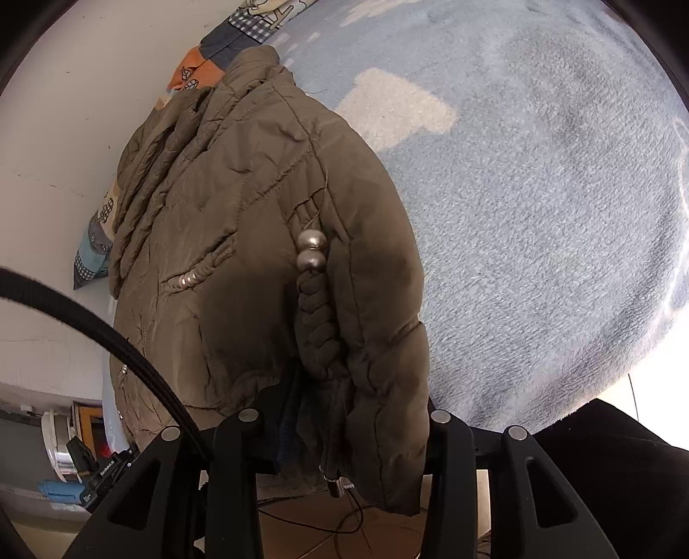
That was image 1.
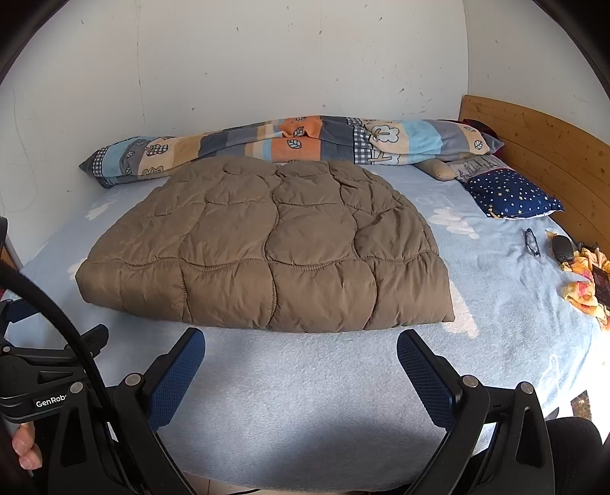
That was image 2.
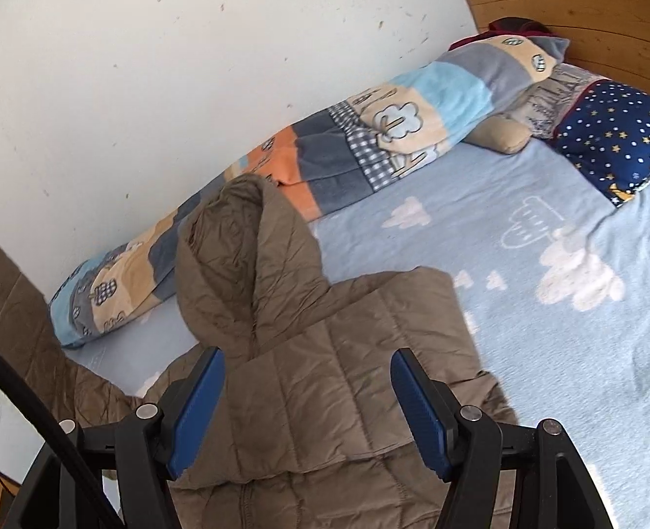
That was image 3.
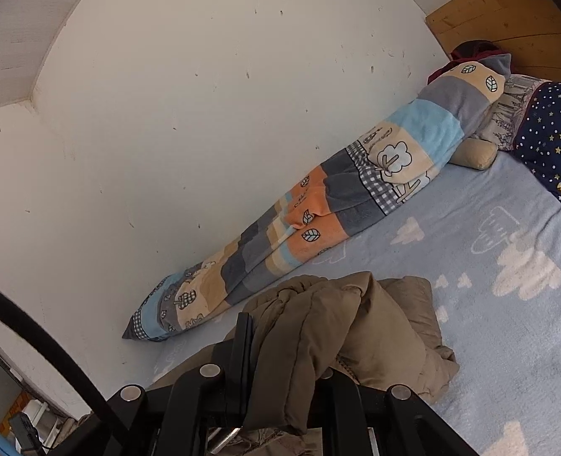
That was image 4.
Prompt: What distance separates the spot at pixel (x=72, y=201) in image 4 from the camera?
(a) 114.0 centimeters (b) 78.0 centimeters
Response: a

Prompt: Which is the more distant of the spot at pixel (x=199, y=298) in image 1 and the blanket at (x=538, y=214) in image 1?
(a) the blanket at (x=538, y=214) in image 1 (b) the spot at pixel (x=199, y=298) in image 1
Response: b

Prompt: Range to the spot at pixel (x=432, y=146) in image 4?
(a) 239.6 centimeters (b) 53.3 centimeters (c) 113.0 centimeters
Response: b

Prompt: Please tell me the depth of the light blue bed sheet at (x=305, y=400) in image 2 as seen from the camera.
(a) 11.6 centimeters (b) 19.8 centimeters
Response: b

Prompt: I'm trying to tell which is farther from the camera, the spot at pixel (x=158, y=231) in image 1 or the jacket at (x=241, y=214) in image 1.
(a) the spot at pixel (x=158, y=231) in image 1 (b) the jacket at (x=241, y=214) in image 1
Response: a

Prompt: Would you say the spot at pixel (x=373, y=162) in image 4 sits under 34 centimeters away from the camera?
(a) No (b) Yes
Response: a

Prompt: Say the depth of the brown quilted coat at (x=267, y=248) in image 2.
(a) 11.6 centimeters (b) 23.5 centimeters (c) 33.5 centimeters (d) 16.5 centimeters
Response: b

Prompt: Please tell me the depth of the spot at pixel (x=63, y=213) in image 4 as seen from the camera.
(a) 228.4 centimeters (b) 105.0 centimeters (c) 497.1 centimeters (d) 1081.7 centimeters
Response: b

